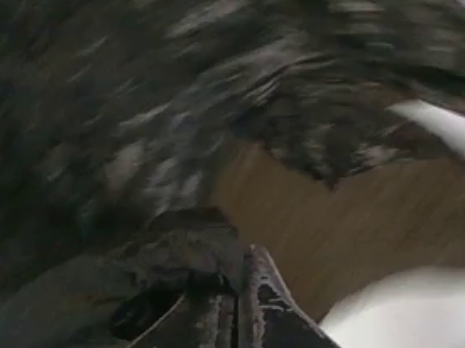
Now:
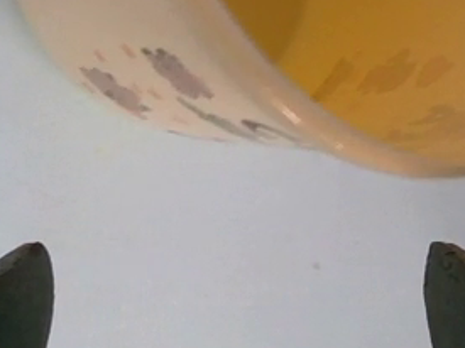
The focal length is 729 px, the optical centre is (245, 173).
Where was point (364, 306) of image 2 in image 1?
out of view
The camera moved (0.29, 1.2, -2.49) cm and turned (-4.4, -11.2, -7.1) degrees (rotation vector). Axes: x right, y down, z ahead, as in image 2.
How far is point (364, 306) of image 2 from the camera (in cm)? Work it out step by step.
In image 1: out of view, so can't triangulate
Depth by eye ≈ 51.7 cm
